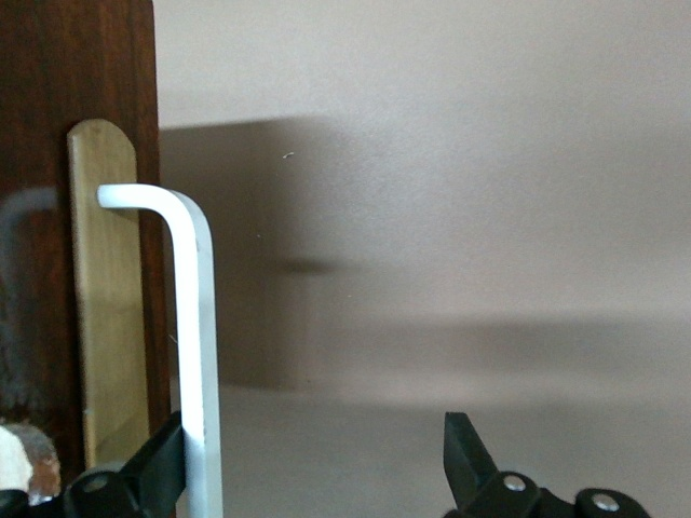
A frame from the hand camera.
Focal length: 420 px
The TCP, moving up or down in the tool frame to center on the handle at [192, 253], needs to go 7 centimetres up.
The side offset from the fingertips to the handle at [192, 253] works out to 4 centimetres to the left.
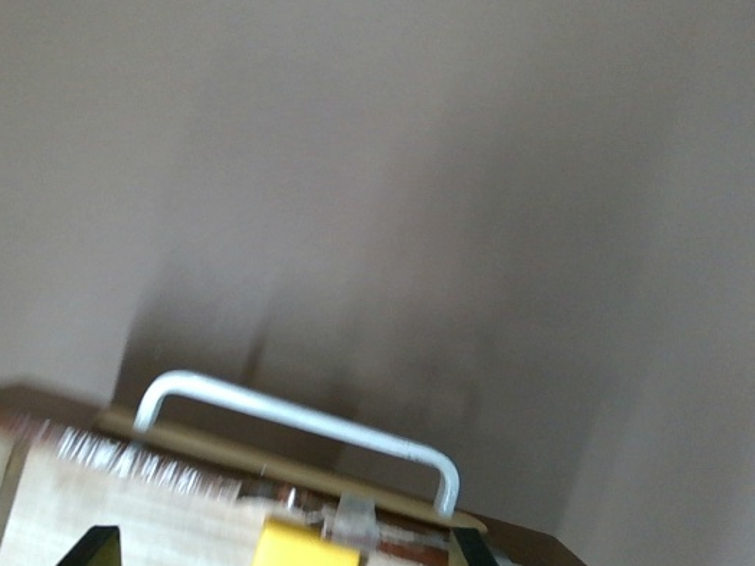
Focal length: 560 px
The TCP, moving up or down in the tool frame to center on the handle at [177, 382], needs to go 2 centimetres up.
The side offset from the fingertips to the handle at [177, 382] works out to 7 centimetres to the left.
